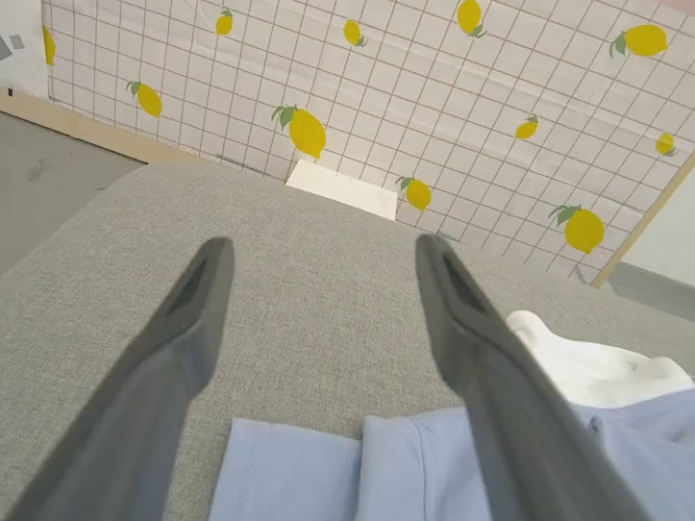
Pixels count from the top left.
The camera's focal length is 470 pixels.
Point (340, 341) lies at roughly 31.2 cm from the camera.
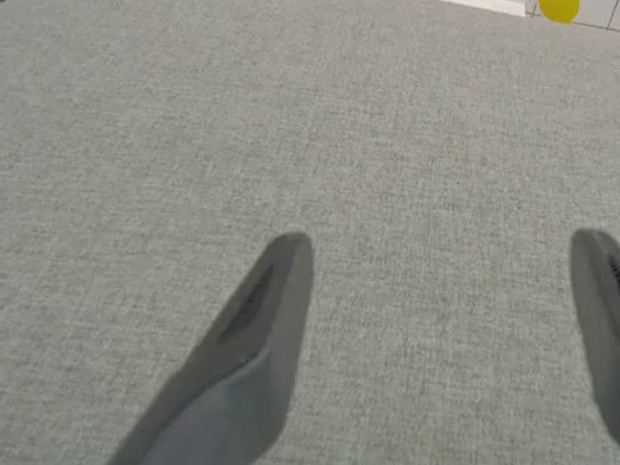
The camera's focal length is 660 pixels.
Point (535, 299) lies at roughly 18.3 cm from the camera.
